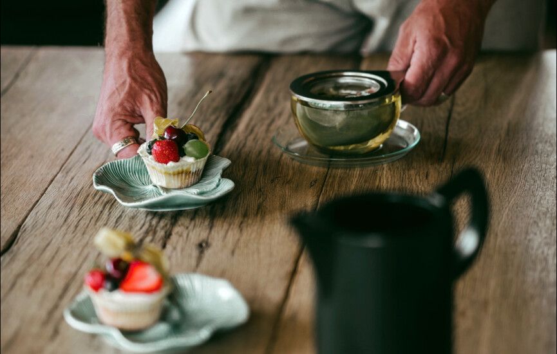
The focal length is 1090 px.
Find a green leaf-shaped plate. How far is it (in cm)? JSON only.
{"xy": [157, 196], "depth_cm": 105.2}
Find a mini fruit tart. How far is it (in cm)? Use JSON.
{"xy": [128, 282], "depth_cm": 83.8}
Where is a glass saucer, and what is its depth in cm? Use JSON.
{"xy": [371, 158], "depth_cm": 112.7}
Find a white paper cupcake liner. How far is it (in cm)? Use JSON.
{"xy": [129, 309], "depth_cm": 82.6}
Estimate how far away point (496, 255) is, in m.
0.95
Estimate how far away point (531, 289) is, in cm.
90.1
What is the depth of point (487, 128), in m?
1.23
